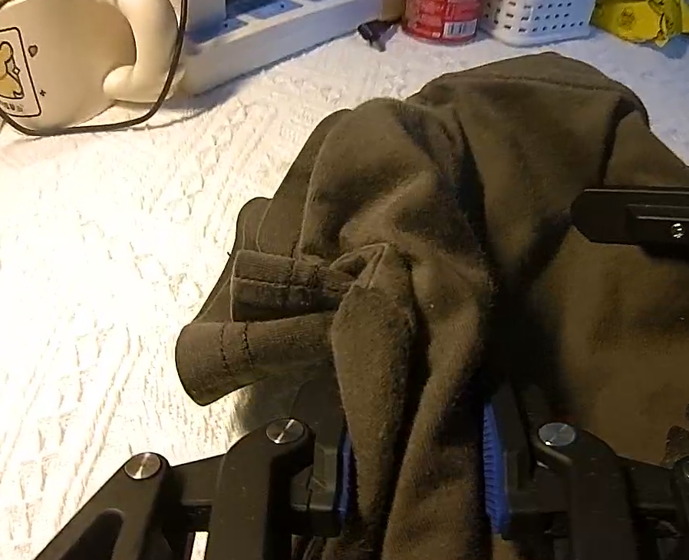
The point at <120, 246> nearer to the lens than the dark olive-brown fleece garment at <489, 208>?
No
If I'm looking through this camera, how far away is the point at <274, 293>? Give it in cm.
10.8 centimetres
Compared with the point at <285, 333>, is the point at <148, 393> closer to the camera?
No
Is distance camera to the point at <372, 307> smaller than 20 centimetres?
Yes
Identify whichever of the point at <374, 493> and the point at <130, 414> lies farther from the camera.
The point at <130, 414>
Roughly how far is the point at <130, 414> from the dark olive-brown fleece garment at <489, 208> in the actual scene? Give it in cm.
12.8 centimetres
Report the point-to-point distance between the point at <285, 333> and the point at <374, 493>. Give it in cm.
4.1 centimetres
